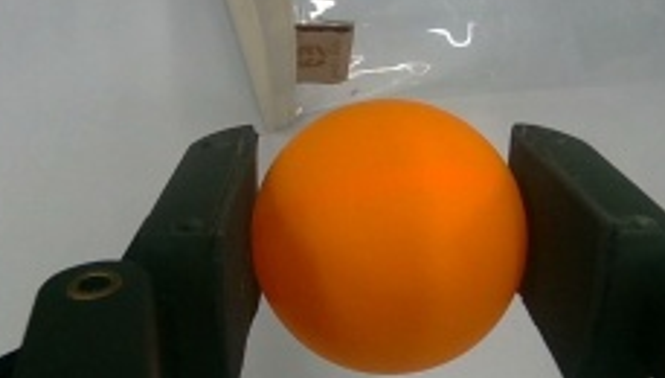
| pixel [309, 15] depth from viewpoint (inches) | 9.9 |
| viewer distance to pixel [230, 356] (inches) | 3.2 |
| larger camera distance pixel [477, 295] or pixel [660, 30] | pixel [660, 30] |
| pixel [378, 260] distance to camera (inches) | 3.4 |
